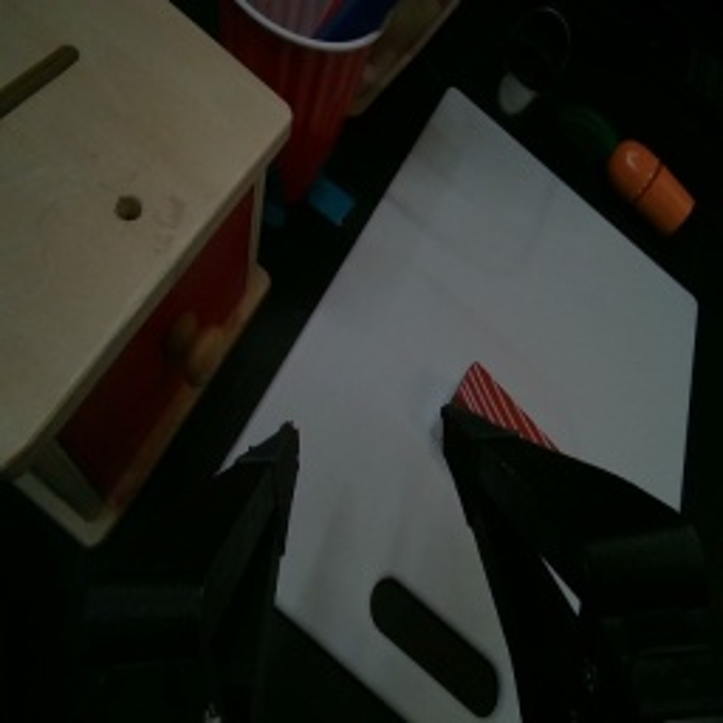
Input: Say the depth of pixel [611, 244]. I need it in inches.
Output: 14.9 inches
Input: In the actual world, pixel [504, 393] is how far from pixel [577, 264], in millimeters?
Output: 156 millimeters
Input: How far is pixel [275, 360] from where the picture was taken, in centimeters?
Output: 26.5 centimeters
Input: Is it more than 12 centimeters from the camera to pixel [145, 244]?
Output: Yep
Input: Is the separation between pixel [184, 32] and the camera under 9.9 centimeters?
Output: Nope
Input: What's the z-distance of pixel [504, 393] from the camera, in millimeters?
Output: 260 millimeters
